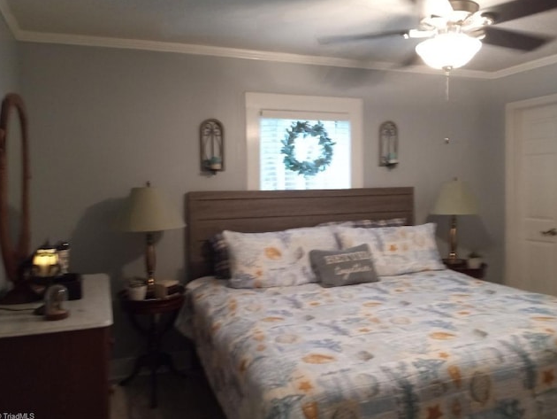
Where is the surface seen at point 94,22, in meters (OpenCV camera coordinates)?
(-1.13, -1.15, 2.79)

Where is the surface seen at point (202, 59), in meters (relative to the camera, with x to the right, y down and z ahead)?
(-0.56, -1.10, 3.36)

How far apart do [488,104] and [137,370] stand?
3793mm

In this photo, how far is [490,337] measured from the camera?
6.39 feet

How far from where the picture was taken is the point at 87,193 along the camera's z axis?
3.13m

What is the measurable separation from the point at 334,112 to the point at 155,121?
1.43m

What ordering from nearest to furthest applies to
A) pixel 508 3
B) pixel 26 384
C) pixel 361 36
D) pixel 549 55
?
pixel 26 384
pixel 508 3
pixel 361 36
pixel 549 55

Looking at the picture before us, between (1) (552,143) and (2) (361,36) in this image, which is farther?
(1) (552,143)

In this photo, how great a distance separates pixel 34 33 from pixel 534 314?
337 cm

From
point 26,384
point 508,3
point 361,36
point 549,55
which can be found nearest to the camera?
point 26,384

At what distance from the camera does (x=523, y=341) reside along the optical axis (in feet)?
6.30

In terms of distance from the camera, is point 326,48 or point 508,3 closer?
point 508,3

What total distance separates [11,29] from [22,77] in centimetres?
30

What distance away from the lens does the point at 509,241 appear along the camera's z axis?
431 centimetres

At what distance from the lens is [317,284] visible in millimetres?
3001

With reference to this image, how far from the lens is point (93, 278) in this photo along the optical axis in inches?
109

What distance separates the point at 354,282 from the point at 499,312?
913 millimetres

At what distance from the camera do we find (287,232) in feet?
10.6

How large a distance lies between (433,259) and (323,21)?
187 cm

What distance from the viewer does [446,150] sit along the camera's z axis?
164 inches

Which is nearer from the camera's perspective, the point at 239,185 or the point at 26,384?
the point at 26,384

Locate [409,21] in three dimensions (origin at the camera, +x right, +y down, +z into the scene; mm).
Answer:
(798, -1139, 2764)

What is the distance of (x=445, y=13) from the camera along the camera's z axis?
225 cm
